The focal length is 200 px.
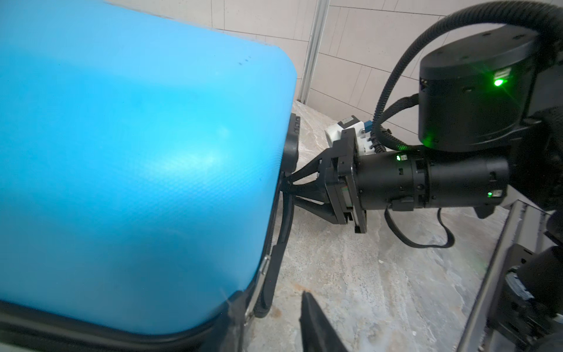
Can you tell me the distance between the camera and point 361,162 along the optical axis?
0.211 meters

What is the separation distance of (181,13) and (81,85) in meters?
0.631

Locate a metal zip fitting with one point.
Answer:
(262, 267)

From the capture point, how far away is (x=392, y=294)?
9.87 inches

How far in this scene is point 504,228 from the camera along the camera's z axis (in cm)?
37.7

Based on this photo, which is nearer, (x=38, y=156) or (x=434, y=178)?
(x=38, y=156)

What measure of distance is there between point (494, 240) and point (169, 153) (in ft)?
1.745

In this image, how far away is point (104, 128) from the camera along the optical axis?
6.0cm

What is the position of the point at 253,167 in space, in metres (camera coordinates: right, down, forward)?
(-0.008, -0.007, 0.080)

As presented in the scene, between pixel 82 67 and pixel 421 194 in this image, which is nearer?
pixel 82 67

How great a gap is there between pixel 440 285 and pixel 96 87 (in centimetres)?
39.0

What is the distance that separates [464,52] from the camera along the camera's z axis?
138 millimetres

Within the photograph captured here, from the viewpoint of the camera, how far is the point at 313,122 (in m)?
0.698

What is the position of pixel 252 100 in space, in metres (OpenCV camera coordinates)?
(-0.010, -0.041, 0.101)

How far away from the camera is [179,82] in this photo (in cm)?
7.7

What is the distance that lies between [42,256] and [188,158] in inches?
2.27

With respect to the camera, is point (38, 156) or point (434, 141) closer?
point (38, 156)

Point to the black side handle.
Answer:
(287,219)

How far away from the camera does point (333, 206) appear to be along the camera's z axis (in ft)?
0.738
